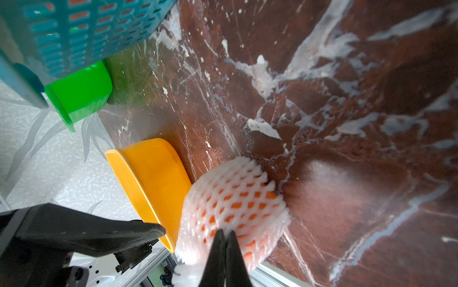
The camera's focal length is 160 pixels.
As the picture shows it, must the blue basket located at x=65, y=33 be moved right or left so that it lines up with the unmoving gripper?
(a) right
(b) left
(a) right
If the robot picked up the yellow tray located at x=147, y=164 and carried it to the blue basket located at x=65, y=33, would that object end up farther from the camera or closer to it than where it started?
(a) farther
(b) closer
(b) closer
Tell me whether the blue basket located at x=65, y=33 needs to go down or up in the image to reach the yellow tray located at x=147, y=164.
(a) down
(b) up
(a) down
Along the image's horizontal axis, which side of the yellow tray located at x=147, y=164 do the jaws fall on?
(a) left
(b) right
(b) right
